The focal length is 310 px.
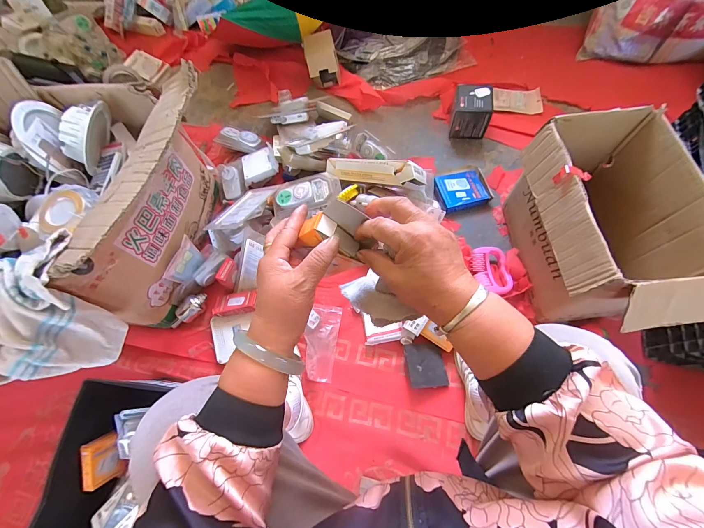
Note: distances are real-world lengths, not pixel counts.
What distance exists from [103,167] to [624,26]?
5.635 feet

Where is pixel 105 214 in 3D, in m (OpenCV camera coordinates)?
(-0.407, -0.082, 0.513)

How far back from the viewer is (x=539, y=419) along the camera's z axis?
23.9cm

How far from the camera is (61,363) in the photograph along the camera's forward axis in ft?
1.810

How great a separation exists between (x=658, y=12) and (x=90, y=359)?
1.902 metres

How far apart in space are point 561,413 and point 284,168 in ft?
2.938

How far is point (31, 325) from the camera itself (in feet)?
1.665

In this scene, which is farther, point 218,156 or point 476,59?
point 476,59

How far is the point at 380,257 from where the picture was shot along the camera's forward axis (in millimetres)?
299

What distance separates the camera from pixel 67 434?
0.591 meters

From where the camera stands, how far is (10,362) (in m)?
0.508

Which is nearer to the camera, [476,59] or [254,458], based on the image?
[254,458]

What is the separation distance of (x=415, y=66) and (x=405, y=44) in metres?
0.110

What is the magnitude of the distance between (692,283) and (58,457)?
1140 mm

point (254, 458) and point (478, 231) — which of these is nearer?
point (254, 458)

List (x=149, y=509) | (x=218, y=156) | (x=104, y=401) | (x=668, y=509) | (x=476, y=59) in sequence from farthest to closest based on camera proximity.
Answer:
1. (x=476, y=59)
2. (x=218, y=156)
3. (x=104, y=401)
4. (x=149, y=509)
5. (x=668, y=509)

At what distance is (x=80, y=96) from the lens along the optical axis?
2.331 ft

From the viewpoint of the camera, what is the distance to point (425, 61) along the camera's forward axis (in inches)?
46.55

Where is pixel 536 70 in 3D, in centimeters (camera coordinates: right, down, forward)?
(70.6, -74.1, 118.6)

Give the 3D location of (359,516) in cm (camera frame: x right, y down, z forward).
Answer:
(0.6, 21.1, 26.0)

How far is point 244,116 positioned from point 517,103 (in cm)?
98.1

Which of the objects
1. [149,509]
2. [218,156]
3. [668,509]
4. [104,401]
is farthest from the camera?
[218,156]

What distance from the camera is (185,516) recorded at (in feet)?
0.767
